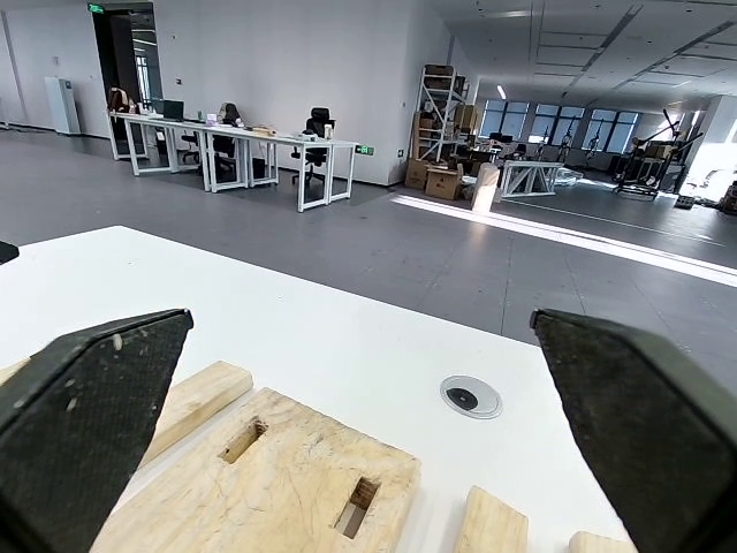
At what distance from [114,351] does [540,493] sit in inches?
11.12

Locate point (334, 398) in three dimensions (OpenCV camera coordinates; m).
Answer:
(-0.026, 0.089, 0.316)

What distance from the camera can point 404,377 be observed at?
13.80 inches

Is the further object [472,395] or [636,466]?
[472,395]

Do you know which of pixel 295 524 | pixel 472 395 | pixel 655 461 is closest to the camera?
pixel 655 461

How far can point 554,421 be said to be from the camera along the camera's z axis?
316 mm

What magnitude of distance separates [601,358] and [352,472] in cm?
18.7

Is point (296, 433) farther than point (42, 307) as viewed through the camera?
No

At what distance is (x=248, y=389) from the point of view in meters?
0.303

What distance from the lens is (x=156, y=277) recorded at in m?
0.490

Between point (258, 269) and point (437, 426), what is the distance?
0.367 m

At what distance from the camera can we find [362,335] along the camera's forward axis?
40.8cm

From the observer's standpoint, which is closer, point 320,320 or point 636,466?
point 636,466

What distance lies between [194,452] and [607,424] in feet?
0.752

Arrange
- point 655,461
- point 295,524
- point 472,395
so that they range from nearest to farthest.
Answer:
point 655,461 → point 295,524 → point 472,395

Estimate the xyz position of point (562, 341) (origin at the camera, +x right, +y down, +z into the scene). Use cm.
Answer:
(4.7, 1.0, 8.2)

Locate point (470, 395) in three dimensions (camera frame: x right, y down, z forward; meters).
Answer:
(0.102, 0.092, 0.334)

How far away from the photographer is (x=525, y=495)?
0.809 feet

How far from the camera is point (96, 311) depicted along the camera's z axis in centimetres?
40.1

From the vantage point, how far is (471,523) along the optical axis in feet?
0.665

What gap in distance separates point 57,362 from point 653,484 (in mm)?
105

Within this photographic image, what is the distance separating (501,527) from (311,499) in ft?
0.362

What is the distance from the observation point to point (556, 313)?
85mm
